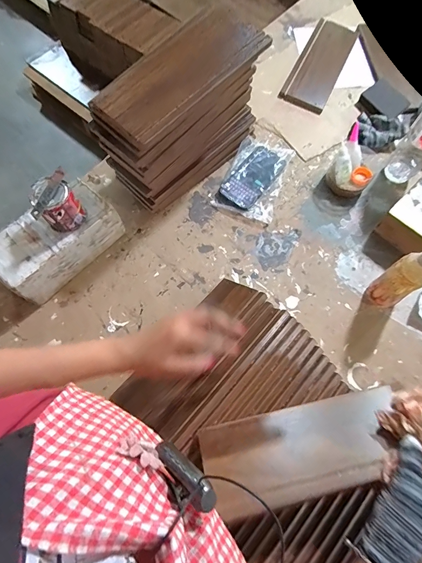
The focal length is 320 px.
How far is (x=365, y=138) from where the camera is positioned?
30.62 inches

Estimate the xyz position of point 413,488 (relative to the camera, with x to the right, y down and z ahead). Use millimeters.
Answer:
(204, 208, 319)

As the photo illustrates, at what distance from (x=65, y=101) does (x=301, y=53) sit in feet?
6.538

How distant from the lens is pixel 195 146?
62.8 cm

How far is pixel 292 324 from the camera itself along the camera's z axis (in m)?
0.507

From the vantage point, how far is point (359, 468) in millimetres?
364

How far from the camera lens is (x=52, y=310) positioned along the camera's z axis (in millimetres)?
617

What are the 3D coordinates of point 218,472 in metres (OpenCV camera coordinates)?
(0.009, 0.227, 0.377)

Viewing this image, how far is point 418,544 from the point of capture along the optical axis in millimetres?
302

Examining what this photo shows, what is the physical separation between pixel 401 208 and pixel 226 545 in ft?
2.102

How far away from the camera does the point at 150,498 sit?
220mm

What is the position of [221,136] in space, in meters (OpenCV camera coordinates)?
(0.023, -0.311, 0.682)

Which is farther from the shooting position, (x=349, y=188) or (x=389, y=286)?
(x=349, y=188)

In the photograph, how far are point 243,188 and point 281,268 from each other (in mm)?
202

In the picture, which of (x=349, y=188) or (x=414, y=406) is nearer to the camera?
(x=414, y=406)

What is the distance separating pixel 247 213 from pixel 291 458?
0.479 m

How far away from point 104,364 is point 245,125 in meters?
0.595

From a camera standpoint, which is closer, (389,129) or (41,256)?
(41,256)

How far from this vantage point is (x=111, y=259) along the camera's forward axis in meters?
0.659

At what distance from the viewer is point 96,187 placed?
2.377ft

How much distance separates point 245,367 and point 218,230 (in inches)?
12.60

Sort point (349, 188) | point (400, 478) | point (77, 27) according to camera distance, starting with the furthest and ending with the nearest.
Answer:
point (77, 27) > point (349, 188) > point (400, 478)

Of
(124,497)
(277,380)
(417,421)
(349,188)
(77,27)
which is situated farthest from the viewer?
(77,27)
